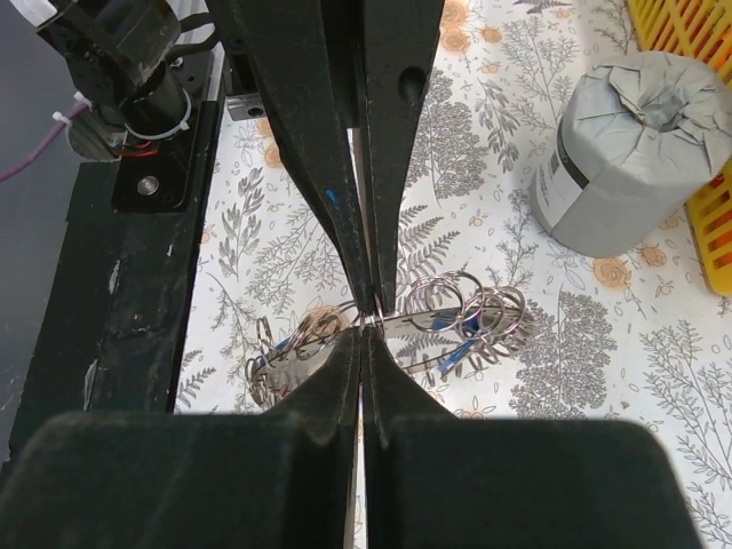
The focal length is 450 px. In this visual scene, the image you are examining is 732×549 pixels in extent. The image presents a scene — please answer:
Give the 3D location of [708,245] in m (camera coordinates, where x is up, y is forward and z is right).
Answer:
(0.027, 0.347, 0.267)

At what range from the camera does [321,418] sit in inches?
2.98

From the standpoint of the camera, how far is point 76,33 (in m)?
0.305

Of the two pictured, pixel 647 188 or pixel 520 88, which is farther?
pixel 520 88

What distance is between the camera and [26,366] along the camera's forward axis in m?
0.364

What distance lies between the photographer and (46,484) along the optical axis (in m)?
0.030

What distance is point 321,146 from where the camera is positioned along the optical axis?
12.8 centimetres

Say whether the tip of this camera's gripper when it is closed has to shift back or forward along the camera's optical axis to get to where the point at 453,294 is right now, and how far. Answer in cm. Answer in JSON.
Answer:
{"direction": "forward", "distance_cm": 21.8}

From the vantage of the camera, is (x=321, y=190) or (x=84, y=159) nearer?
(x=321, y=190)

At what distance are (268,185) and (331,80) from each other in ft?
1.000

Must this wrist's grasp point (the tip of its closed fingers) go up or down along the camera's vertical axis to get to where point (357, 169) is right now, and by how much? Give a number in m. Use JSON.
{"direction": "up", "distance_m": 0.055}

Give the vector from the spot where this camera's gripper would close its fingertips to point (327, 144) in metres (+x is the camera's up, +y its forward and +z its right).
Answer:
(0.058, -0.021, -0.010)

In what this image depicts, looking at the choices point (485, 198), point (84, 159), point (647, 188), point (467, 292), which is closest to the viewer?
point (647, 188)

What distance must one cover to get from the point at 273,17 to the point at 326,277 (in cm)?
28.0

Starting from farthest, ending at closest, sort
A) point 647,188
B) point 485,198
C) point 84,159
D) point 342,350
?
1. point 84,159
2. point 485,198
3. point 647,188
4. point 342,350

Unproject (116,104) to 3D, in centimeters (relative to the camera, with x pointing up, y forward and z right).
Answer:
(14.1, 35.8, -20.1)

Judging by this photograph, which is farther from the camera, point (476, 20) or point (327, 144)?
point (476, 20)

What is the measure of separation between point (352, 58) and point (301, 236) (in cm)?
27.1

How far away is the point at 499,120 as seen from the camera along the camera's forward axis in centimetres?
42.5

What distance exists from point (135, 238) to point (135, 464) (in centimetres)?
41.9

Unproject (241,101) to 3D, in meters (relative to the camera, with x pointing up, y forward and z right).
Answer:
(0.068, 0.170, -0.047)

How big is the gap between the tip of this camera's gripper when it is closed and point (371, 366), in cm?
4.4

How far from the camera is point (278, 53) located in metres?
0.110

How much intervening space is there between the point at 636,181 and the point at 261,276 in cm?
28.3

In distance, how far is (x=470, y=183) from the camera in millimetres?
402

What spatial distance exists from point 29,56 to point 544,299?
591 mm

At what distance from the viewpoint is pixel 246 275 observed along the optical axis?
0.382 meters
